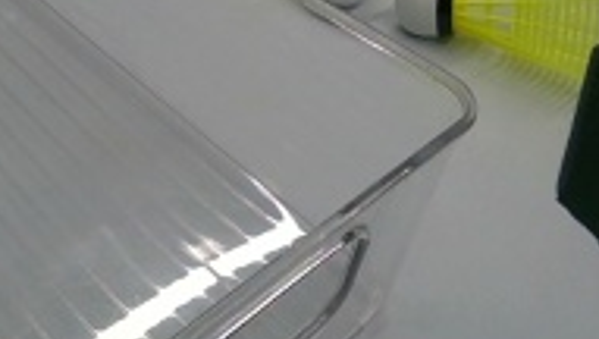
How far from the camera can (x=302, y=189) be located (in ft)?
0.74

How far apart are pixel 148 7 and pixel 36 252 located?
0.09 m

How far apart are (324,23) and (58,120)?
0.11 metres

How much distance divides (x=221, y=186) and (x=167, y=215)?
0.068 feet

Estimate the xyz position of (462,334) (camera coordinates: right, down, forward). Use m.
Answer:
(0.043, 0.045, 0.200)

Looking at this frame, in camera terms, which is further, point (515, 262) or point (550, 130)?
point (550, 130)

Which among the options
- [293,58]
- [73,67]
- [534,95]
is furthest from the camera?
[534,95]

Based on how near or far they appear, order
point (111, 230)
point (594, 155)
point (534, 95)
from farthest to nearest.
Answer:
point (534, 95) > point (111, 230) > point (594, 155)

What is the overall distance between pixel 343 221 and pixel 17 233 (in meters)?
0.12

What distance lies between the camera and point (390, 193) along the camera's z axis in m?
0.13

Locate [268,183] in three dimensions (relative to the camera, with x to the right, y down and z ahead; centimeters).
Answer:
(-1.1, 0.4, 22.5)

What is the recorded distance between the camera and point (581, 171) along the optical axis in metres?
0.09

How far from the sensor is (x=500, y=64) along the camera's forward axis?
11.27 inches

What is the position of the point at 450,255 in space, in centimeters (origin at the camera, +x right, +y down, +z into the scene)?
(4.4, 2.5, 21.8)

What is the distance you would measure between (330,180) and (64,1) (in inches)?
5.39

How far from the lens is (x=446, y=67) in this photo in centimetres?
28.1

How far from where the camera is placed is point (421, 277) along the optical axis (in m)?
0.21

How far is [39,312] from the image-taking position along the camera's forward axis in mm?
181

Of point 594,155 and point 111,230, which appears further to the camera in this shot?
point 111,230

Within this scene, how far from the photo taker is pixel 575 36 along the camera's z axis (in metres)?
0.26

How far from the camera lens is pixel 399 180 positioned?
0.428 ft

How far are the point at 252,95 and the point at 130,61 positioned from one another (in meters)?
0.05

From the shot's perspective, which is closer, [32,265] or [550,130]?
[32,265]
